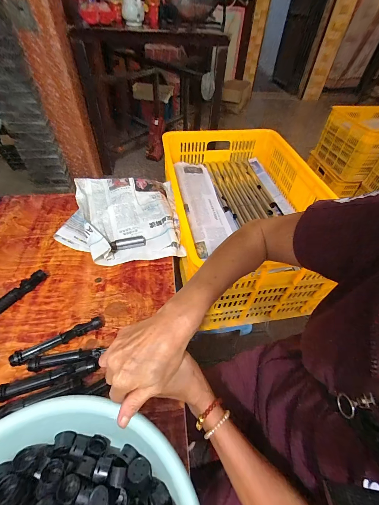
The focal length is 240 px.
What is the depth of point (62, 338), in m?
0.41
